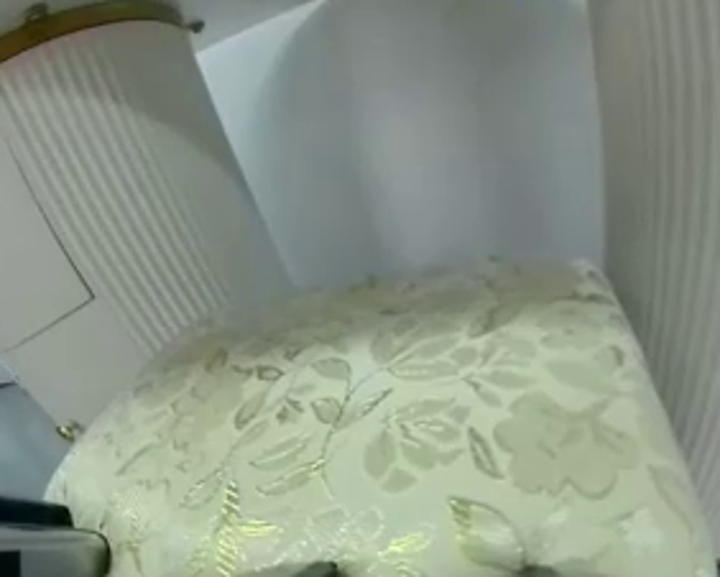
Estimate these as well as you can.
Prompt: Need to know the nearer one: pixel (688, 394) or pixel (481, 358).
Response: Going with pixel (481, 358).

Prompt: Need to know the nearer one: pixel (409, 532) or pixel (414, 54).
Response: Going with pixel (409, 532).

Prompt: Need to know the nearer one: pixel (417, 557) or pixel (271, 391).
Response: Going with pixel (417, 557).

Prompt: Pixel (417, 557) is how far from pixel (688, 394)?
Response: The distance is about 23.6 centimetres.

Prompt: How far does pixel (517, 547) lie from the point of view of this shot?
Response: I'd say 8.8 centimetres.

